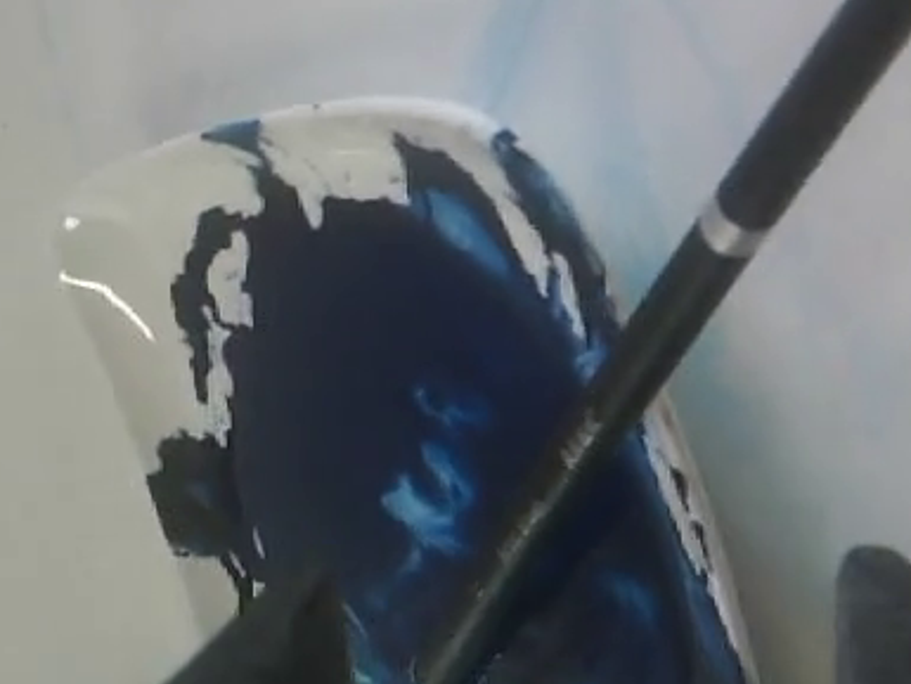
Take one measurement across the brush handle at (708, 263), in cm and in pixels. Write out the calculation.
Actual size ≈ 1.1 cm
Edge pixels: (679, 243), (734, 281)
Size in the image = √((734 − 679)² + (281 − 243)²) = 67 px
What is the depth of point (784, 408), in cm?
20.3
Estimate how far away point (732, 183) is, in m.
0.19
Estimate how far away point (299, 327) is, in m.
0.30
